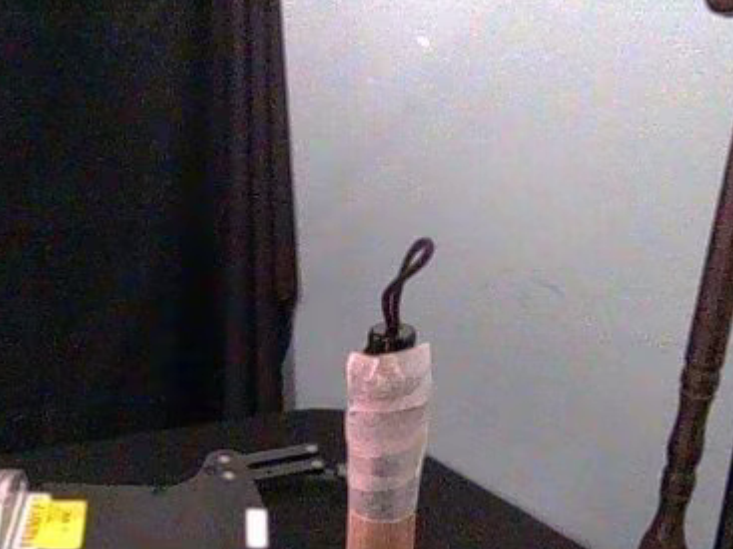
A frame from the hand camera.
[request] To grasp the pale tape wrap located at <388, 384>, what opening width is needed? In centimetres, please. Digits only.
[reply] 1.3
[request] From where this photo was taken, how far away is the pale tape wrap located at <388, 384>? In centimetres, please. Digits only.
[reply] 11.7
